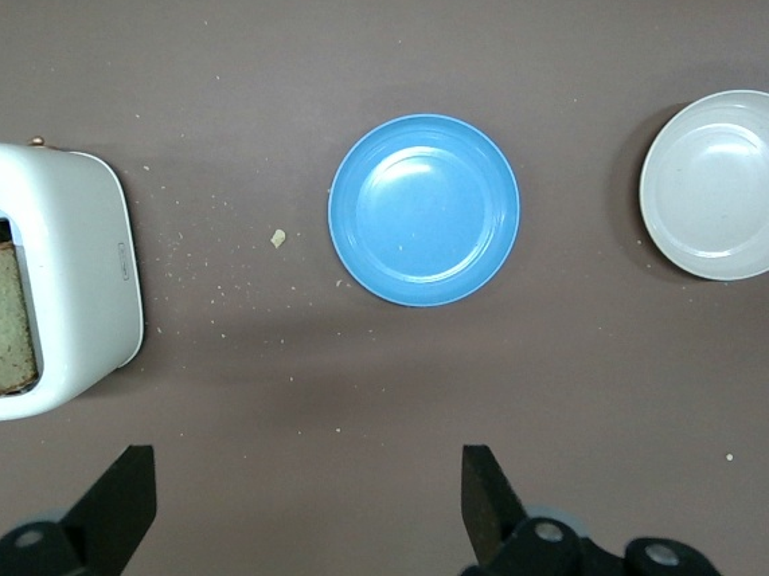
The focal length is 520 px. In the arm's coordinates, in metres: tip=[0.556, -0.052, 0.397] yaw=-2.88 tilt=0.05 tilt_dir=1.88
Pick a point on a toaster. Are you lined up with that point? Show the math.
Toaster: pixel (53, 200)
Spot straight below the gripper: (333, 266)
Error right in the picture ~ -0.220 m
Error up in the picture ~ 0.079 m
Picture right, in the arm's axes = (cos(yaw), sin(yaw)) = (cos(-2.88), sin(-2.88)) = (-0.966, -0.259)
Picture up, in the arm's axes = (-sin(yaw), cos(yaw)) = (0.259, -0.966)
Move = error right * picture right + error up * picture up = -0.220 * (-0.966, -0.259) + 0.079 * (0.259, -0.966) = (0.233, -0.019) m
Target = tip + move = (0.556, -0.052) + (0.233, -0.019) = (0.789, -0.071) m
Length of the move = sqrt(0.233**2 + (-0.019)**2) = 0.234 m
Lined up (within 0.02 m)? 0.234 >= 0.02, so no
